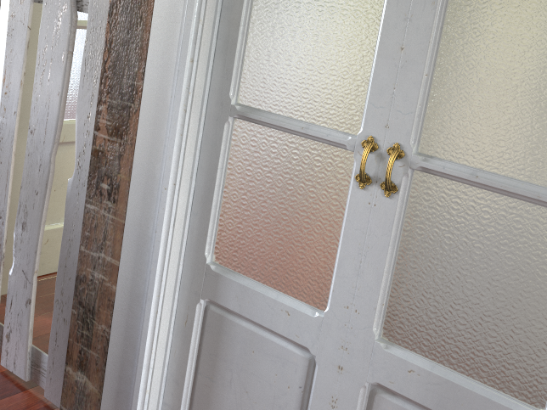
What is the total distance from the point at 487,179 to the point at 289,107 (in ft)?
1.67

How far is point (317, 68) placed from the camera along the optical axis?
5.75ft

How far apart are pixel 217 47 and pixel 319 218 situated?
0.51 meters

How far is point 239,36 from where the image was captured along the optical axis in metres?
1.86

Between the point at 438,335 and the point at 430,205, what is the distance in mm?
277

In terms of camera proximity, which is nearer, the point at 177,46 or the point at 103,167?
the point at 177,46

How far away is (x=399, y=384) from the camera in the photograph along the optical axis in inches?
67.6

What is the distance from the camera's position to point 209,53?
1905mm

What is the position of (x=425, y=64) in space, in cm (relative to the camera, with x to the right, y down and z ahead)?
(32, -29, 158)

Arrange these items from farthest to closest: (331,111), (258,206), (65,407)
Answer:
(65,407), (258,206), (331,111)

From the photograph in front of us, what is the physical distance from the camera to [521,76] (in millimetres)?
1484

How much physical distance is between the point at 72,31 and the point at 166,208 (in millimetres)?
679

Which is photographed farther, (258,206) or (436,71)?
(258,206)

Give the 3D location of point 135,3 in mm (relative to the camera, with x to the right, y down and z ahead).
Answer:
(-376, -548, 1994)

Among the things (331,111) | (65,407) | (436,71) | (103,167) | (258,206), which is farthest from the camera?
(65,407)

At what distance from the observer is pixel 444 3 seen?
5.08 ft

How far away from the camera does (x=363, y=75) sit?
169cm

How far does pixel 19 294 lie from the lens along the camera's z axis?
253 cm

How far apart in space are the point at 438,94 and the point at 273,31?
0.45m

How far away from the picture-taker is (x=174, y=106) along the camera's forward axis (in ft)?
6.29

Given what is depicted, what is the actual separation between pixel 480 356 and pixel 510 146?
17.3 inches

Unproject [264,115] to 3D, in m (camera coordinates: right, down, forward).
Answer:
(-0.02, -0.22, 1.85)

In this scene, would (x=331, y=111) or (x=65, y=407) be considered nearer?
(x=331, y=111)
